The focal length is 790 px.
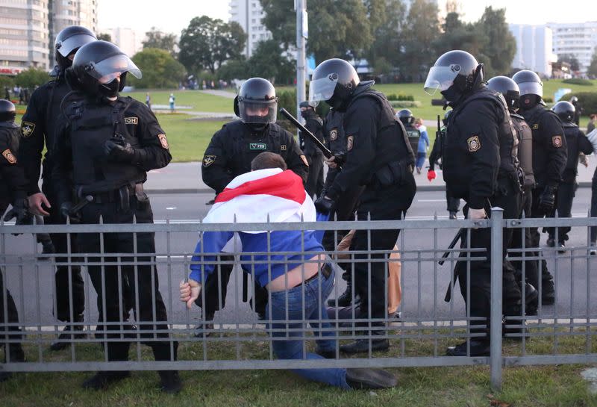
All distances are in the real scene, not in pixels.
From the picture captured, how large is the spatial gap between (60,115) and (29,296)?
2795 millimetres

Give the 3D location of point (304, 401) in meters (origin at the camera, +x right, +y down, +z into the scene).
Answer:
(0.03, 1.05, 4.16)

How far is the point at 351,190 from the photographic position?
5.73 metres

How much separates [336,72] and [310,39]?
67.0m

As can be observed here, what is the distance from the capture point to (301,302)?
4.19 m

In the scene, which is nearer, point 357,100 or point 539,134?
point 357,100

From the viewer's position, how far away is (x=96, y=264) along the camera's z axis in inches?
159

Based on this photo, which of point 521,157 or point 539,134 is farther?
point 539,134

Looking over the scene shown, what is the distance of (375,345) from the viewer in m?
4.99

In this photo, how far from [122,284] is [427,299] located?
3.37 metres

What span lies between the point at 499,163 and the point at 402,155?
0.74 metres

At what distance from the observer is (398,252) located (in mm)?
4090

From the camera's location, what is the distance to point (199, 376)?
4.62 metres

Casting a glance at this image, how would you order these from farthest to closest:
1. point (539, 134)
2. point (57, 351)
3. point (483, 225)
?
1. point (539, 134)
2. point (57, 351)
3. point (483, 225)

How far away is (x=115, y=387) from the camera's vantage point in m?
4.43

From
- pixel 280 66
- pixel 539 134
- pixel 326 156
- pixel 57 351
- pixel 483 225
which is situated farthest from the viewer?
pixel 280 66

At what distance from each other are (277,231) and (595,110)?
44.0 meters

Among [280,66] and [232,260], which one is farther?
[280,66]

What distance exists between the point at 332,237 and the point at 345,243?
5.56 ft

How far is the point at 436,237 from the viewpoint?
406 cm

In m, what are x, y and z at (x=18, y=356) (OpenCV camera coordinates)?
(-1.69, 0.92, 4.75)

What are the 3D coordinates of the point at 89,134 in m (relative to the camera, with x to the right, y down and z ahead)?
(-1.21, -0.40, 4.55)

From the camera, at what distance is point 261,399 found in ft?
13.7
